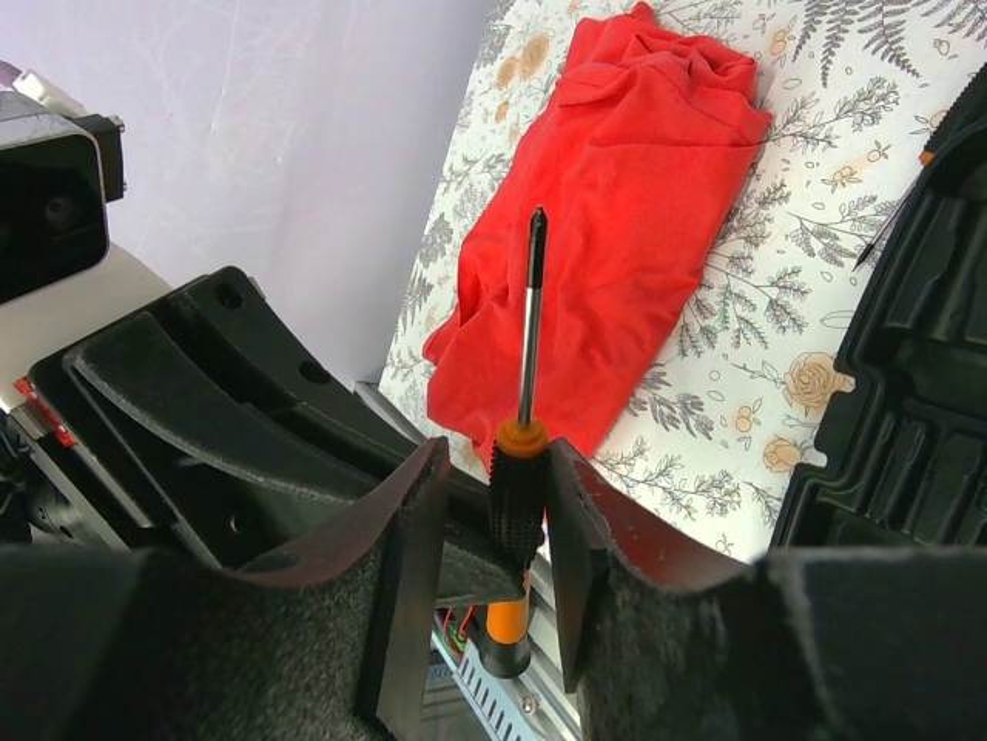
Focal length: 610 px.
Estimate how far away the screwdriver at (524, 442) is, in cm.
13.4
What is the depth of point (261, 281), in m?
0.64
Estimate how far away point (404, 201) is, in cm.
68.1
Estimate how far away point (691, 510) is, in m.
0.33
